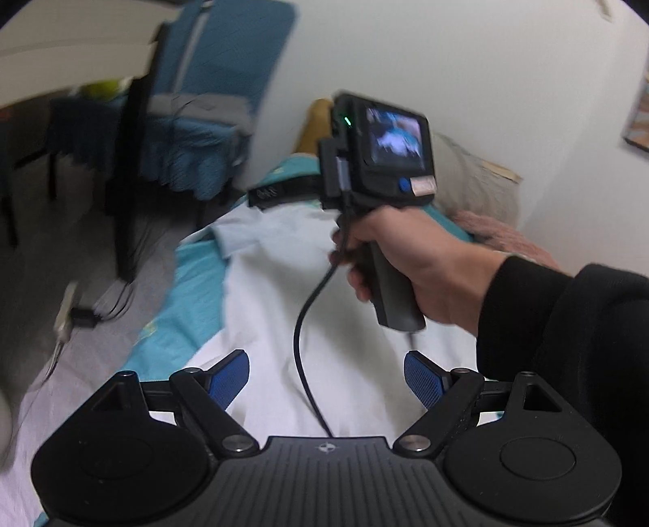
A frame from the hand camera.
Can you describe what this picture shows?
A hand in a dark sleeve holds a black handheld device with a small lit screen over a bed covered in white and teal fabric, with a black gripper in the foreground and a table and blue-covered chair behind.
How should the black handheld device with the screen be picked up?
By its upright handle
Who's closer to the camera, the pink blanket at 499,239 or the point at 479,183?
The pink blanket
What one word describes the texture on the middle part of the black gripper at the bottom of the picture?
Ribbed
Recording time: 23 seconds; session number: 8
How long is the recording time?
The recording time is 23 seconds.
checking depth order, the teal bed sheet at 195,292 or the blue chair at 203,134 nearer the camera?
The teal bed sheet
